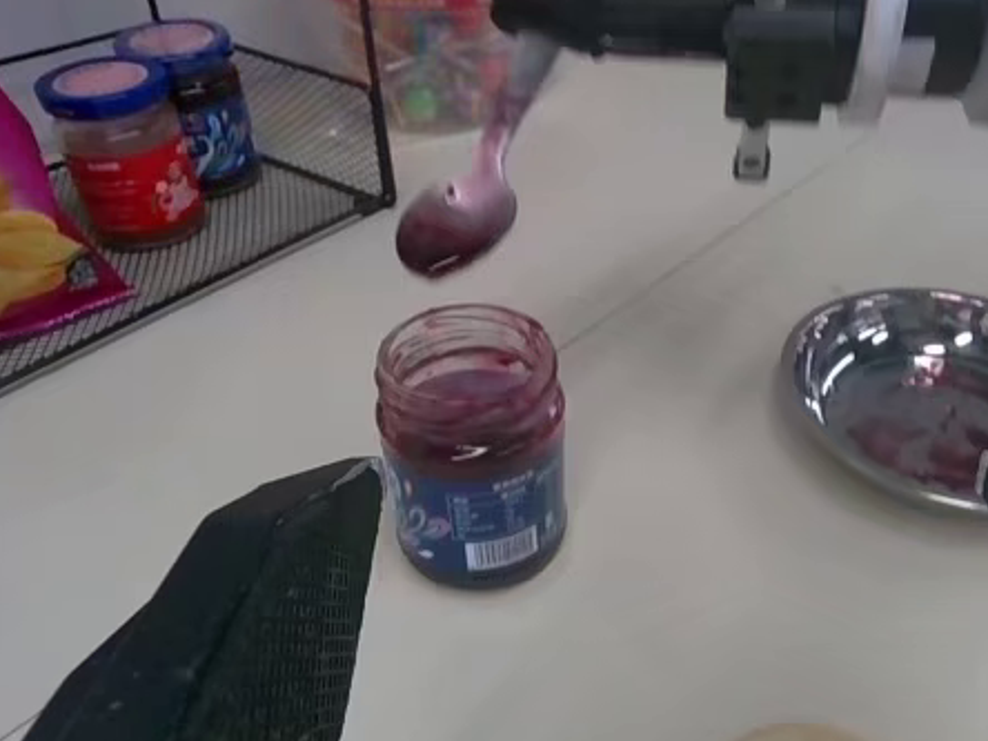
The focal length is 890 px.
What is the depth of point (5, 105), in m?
0.348
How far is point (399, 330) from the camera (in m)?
0.273
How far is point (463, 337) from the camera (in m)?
0.272
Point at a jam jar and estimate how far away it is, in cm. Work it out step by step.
Location: (468, 374)
Edge pixels: (468, 305), (474, 588)
Apparent span = √((474 - 468)² + (588 - 305)²) = 283 px
True span ≈ 9.2 cm
Distance from the camera = focal length · true span / apparent span = 890 · 9.2 / 283 = 28.9 cm
